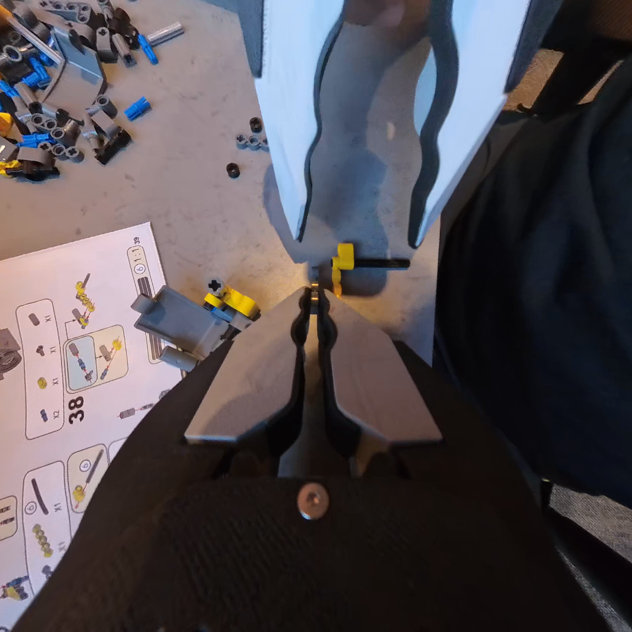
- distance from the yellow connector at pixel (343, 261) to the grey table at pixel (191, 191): 4.0 inches.
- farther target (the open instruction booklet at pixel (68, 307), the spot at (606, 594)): The spot at (606, 594).
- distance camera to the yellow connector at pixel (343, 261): 5.9 inches.
